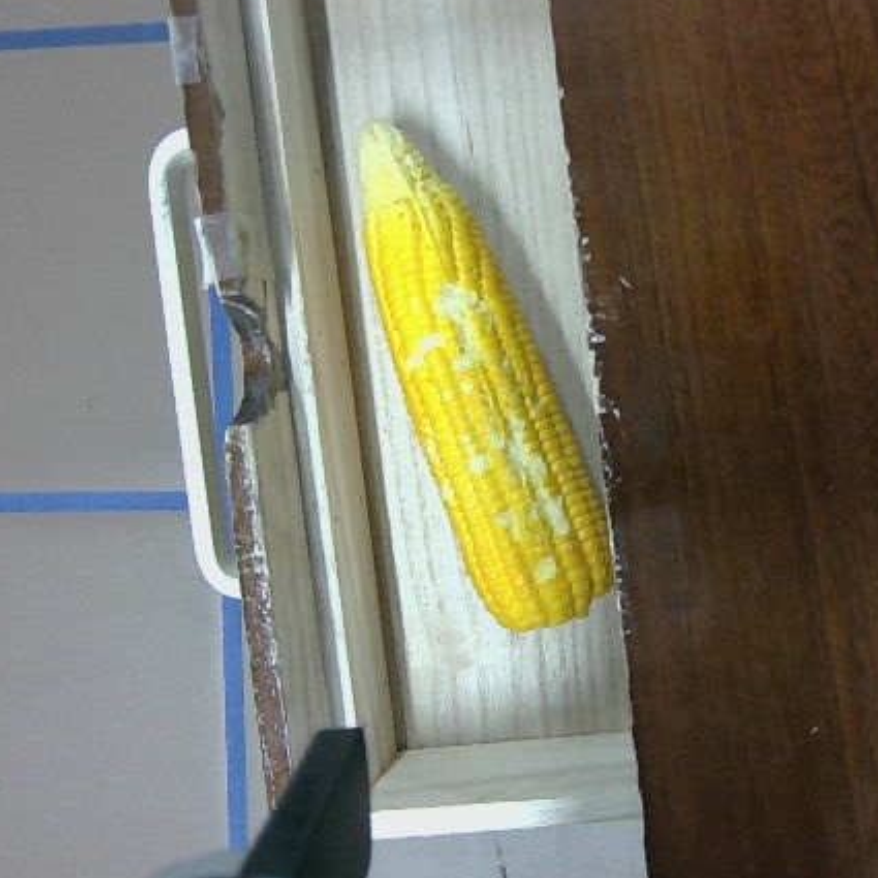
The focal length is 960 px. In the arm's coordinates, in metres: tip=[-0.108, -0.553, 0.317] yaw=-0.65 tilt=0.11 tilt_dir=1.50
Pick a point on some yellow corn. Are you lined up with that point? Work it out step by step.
Yellow corn: at (478, 408)
Spot straight below the gripper: (645, 597)
Offset right in the picture: about -0.055 m
Offset up in the picture: about 0.052 m
Picture right, in the arm's axes = (cos(yaw), sin(yaw)) = (cos(-0.65), sin(-0.65)) = (0.796, -0.605)
Picture up, in the arm's axes = (-sin(yaw), cos(yaw)) = (0.605, 0.796)
Move = offset right * picture right + offset up * picture up = -0.055 * (0.796, -0.605) + 0.052 * (0.605, 0.796) = (-0.012, 0.075) m
Goal = tip + move = (-0.108, -0.553) + (-0.012, 0.075) = (-0.120, -0.478) m
Distance to move = sqrt((-0.012)^2 + 0.075^2) = 0.076 m
Lined up (within 0.02 m)? 0.076 >= 0.02, so no
